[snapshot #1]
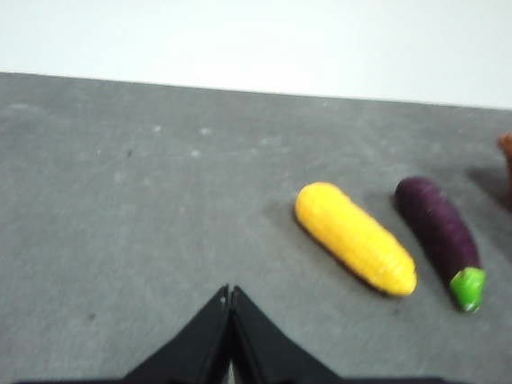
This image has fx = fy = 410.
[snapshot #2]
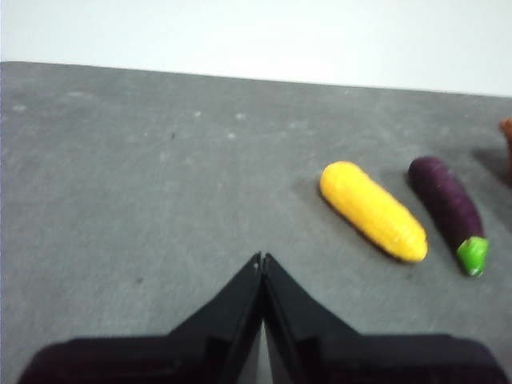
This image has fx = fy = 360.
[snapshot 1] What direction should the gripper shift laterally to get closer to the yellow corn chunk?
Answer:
right
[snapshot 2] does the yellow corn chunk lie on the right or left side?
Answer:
right
